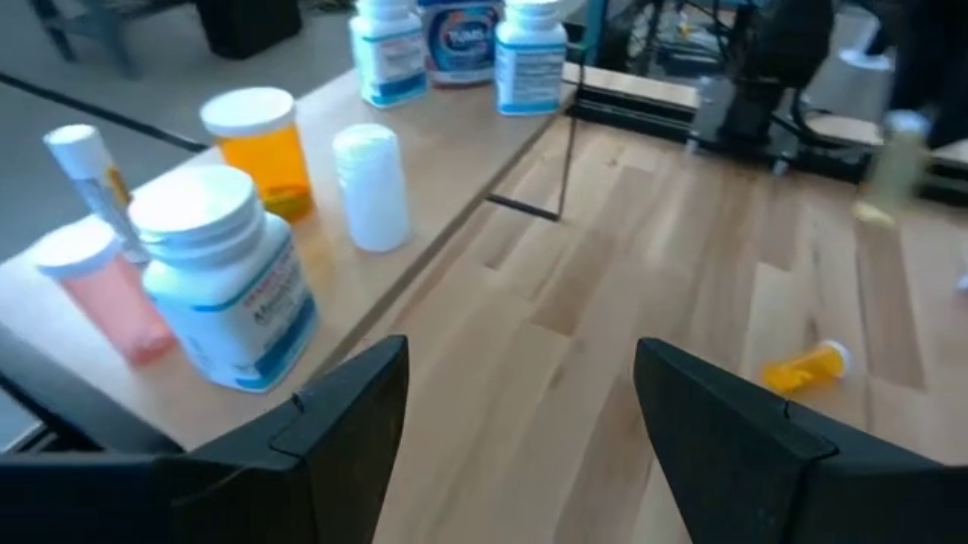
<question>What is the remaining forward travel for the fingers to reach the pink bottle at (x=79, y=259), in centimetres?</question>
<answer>7.1 centimetres.</answer>
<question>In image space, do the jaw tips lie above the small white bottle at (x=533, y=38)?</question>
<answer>Nope.</answer>
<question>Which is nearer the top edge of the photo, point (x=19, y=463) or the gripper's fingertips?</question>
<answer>The gripper's fingertips.</answer>
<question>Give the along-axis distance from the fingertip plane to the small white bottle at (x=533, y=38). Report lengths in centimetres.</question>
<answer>29.1 centimetres.</answer>
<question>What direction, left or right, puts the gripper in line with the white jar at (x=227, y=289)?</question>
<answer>Left.</answer>
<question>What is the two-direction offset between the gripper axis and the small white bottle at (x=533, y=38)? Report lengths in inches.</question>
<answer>Right: 0.9 inches, then up: 3.8 inches.</answer>
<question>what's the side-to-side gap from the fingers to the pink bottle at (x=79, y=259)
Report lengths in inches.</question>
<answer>Left: 6.2 inches.</answer>
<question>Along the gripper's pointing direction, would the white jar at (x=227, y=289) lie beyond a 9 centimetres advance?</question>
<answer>Nope.</answer>
